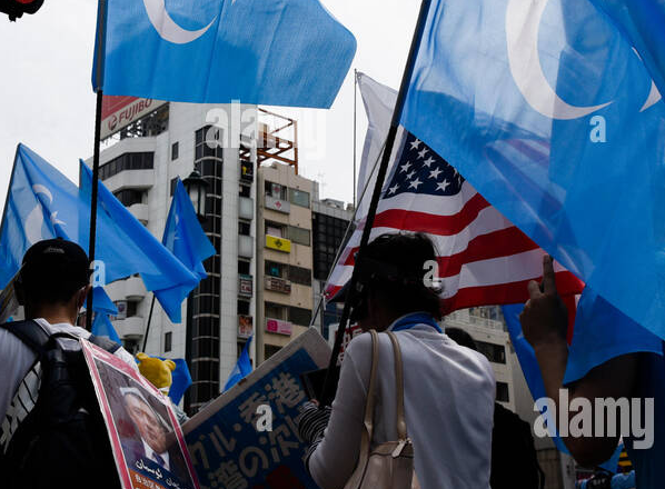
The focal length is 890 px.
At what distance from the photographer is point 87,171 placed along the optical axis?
163ft

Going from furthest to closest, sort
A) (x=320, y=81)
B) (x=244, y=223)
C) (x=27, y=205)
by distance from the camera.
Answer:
(x=244, y=223), (x=27, y=205), (x=320, y=81)

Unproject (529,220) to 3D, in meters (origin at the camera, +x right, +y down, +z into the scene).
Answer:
(0.69, -0.09, 3.20)

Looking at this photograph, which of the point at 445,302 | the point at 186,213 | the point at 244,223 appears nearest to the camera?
the point at 445,302

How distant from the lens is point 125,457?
2555 mm

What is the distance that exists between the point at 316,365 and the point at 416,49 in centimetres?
122

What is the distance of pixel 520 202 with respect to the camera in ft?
10.6

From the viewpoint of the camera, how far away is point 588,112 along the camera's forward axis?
129 inches

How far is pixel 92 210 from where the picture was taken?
12.7ft

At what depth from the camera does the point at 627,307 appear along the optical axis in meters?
2.71

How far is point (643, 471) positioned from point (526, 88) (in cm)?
141

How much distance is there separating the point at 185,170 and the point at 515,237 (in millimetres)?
52047

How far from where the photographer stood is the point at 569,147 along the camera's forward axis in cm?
320

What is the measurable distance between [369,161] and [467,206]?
194 cm

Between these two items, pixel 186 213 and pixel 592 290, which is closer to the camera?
pixel 592 290

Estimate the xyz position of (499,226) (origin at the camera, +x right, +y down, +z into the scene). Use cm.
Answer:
(81, -10, 442)

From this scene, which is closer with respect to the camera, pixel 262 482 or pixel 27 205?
pixel 262 482

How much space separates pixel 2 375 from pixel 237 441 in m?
0.85

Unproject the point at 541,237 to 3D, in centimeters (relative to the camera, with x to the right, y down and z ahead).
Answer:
(71, -3, 313)

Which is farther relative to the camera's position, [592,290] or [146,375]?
[146,375]

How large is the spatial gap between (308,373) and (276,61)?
9.76 feet

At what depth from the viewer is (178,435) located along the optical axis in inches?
120

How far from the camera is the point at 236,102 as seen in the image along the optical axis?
541 centimetres
